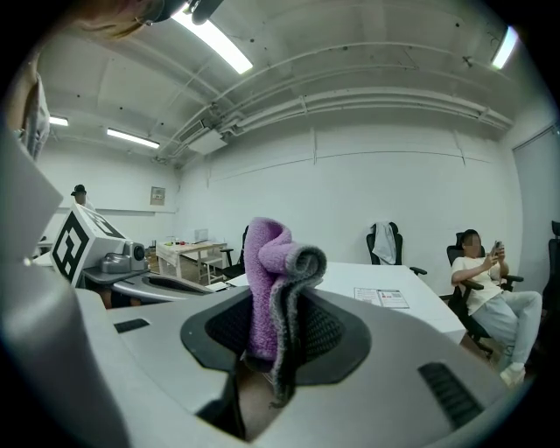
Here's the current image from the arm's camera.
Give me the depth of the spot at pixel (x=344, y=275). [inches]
The camera is 11.8 inches from the spot at pixel (x=344, y=275).

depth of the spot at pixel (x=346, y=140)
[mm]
Somewhere near 1708 millimetres.

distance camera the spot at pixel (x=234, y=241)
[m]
Close to 2.542 metres.

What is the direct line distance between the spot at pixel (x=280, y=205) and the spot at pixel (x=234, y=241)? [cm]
Close to 118.6 centimetres.

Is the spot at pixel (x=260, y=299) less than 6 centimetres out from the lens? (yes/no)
no

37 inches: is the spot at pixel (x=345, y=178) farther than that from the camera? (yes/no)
yes

